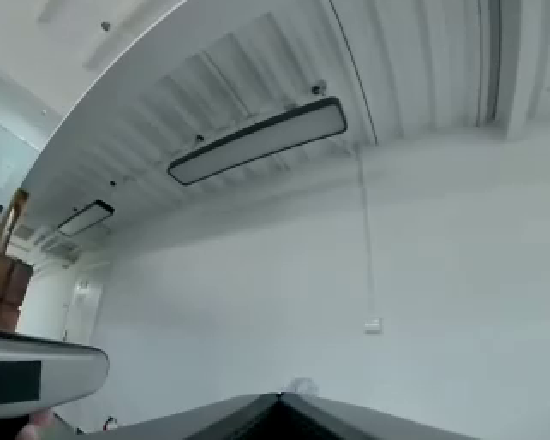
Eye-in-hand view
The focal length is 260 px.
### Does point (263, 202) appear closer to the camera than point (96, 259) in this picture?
Yes.

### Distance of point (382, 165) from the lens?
1.70 meters.

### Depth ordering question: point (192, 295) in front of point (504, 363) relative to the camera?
No.

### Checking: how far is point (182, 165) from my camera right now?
1.66 meters.

